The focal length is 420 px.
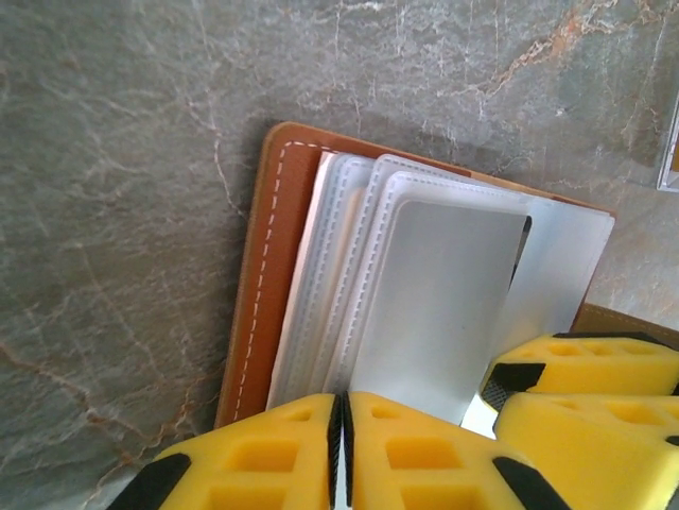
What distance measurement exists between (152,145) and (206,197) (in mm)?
12

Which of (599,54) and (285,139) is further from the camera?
(599,54)

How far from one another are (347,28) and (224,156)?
0.034 meters

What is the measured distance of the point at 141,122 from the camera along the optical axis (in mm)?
63

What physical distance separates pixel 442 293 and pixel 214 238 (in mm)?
55

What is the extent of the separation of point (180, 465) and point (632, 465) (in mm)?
96

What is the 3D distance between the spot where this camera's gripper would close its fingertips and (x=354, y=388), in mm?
6

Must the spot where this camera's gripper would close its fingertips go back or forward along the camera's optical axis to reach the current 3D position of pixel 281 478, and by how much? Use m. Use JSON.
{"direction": "back", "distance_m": 0.036}

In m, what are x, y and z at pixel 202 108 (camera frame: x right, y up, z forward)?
(-0.022, 0.024, 0.068)

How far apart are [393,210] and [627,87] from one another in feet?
0.411

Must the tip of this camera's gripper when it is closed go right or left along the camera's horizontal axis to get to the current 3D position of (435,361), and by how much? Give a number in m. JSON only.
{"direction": "right", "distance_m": 0.025}

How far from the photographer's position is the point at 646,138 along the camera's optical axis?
0.172 m

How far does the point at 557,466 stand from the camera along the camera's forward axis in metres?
0.104

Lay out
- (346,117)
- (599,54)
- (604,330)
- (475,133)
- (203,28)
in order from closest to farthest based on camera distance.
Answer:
(203,28), (346,117), (475,133), (599,54), (604,330)

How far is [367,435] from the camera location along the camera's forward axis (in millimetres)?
69

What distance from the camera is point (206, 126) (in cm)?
6.9

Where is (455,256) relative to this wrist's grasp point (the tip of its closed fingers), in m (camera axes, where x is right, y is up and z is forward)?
(0.027, 0.035, 0.005)

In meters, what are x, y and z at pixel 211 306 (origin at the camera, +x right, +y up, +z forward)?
(-0.024, -0.010, 0.081)

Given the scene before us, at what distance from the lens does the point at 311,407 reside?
0.263 feet

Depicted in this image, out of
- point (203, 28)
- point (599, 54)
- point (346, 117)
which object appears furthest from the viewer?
point (599, 54)

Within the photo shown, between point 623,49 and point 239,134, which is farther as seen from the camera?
point 623,49

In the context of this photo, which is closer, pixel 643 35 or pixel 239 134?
pixel 239 134

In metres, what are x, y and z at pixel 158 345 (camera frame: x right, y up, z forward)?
(-0.033, -0.017, 0.078)

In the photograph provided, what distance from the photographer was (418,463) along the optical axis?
71 mm

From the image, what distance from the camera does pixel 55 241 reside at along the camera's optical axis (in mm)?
62

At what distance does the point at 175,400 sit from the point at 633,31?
175 mm

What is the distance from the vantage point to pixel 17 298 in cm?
6.2
